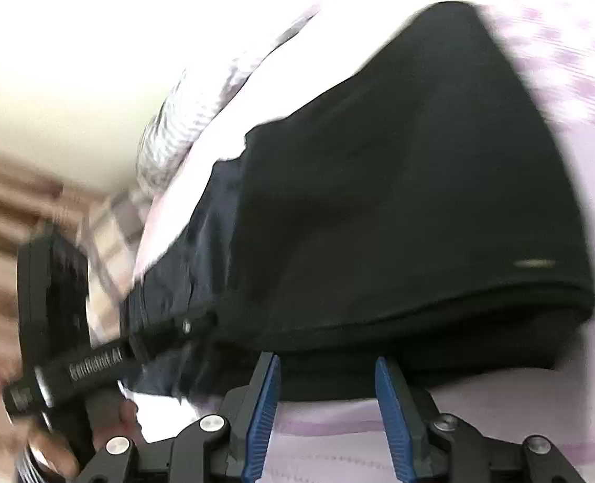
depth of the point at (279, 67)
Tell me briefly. Roughly 38.6 cm.
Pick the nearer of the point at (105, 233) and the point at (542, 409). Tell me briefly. I'd say the point at (542, 409).
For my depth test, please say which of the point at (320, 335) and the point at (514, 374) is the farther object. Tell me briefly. Farther: the point at (320, 335)
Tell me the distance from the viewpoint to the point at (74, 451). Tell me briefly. Maybe 13.1 cm.
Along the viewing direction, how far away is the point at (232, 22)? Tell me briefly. Around 41.5 cm.
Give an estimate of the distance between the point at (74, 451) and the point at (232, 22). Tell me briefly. I get 54.8 cm.
